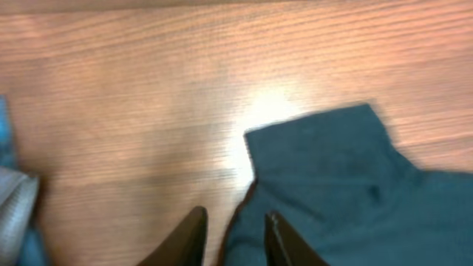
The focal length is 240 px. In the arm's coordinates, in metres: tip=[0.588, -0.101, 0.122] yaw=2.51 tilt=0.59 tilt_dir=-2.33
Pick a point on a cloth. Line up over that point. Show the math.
Cloth: pixel (378, 213)
Where the gripper would land: (224, 188)
Gap right in the picture ≈ 0.147 m
Gap up in the picture ≈ -0.024 m
Picture right, in the arm's axes = (cos(yaw), sin(yaw)) = (cos(2.51), sin(2.51)) = (-0.807, 0.590)
Picture up, in the arm's axes = (-sin(yaw), cos(yaw)) = (-0.590, -0.807)
Move = gap right × picture right + gap up × picture up = 0.147 × (-0.807, 0.590) + (-0.024) × (-0.590, -0.807) = (-0.104, 0.106) m
New position = tip + move = (0.588, -0.101) + (-0.104, 0.106) = (0.484, 0.005) m
Length of the move = √((-0.104)² + 0.106²) = 0.148 m
Already lined up (within 0.02 m)? 0.148 ≥ 0.02, so no
